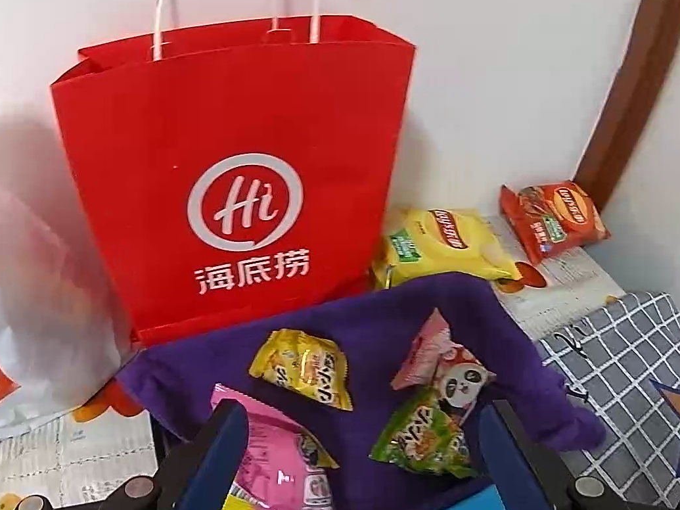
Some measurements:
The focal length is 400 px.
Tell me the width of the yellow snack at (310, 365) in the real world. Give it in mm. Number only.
48

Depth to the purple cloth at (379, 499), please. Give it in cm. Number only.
28.4

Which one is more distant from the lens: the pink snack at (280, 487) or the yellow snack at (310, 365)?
yellow snack

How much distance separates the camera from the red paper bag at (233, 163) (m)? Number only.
0.246

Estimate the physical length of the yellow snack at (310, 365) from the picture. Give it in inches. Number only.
2.9

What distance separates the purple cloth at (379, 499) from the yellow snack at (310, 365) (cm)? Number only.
12.1

